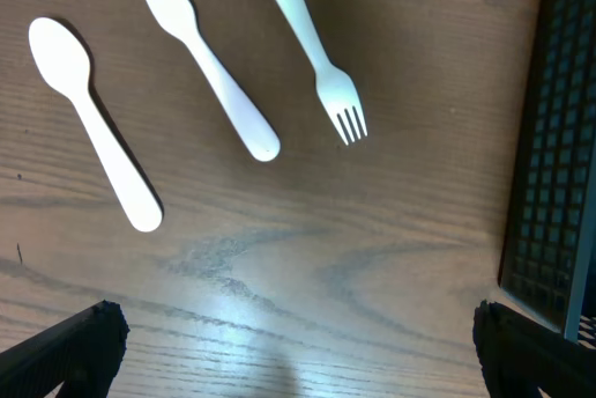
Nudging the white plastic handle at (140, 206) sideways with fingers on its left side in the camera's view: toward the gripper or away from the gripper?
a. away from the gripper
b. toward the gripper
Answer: b. toward the gripper
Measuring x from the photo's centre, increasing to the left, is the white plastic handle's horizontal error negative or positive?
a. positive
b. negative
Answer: a. positive
